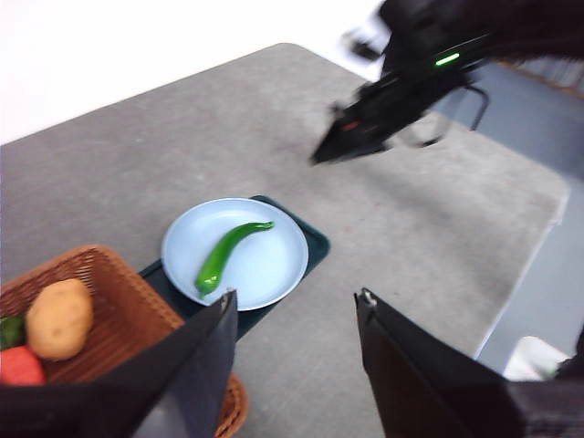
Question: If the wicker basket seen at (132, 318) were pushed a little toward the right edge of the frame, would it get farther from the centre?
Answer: no

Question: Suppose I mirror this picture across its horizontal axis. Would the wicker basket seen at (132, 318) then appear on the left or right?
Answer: left

